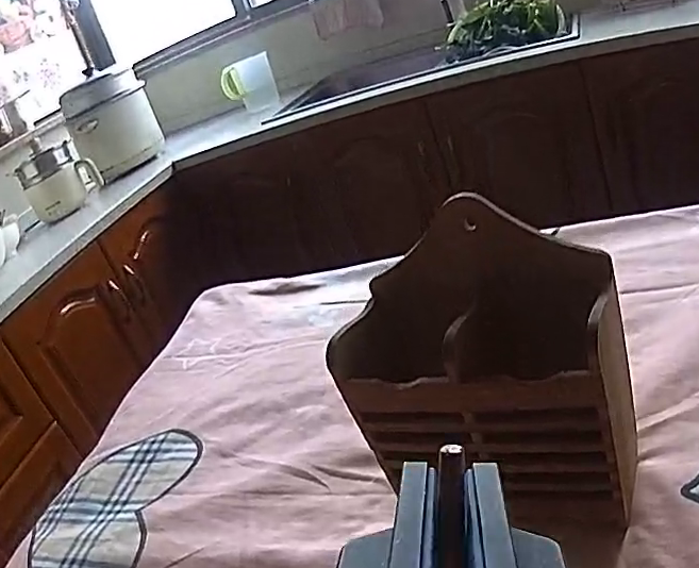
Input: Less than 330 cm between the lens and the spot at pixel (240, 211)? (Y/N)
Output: Y
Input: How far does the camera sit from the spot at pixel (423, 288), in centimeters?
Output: 37.4 cm
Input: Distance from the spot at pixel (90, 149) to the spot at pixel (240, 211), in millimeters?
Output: 502 mm
